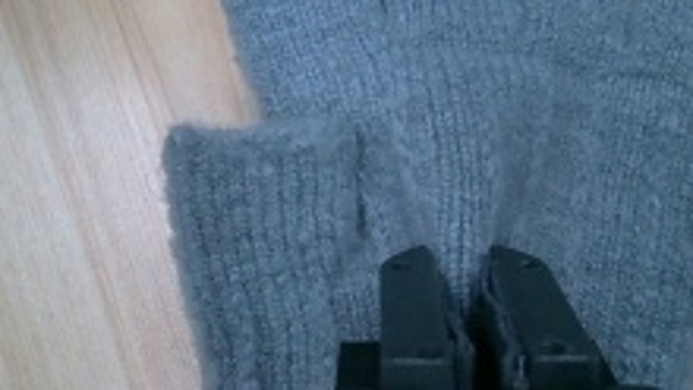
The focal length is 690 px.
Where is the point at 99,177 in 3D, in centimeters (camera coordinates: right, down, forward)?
(-6.1, -0.4, 17.6)

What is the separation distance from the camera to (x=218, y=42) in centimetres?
18.0

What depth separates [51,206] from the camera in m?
0.17

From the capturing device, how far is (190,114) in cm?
17.6

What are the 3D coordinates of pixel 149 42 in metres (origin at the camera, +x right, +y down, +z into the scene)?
(-0.049, -0.038, 0.182)

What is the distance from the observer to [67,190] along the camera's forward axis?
0.18 meters

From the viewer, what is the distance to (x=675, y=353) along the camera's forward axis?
0.11 m

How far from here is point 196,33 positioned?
18.1cm

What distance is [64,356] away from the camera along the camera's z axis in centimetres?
16.6

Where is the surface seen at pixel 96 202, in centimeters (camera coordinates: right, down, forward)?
(-6.1, 0.2, 17.4)

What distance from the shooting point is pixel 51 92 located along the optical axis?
18.3 cm

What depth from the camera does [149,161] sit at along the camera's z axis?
0.17 meters
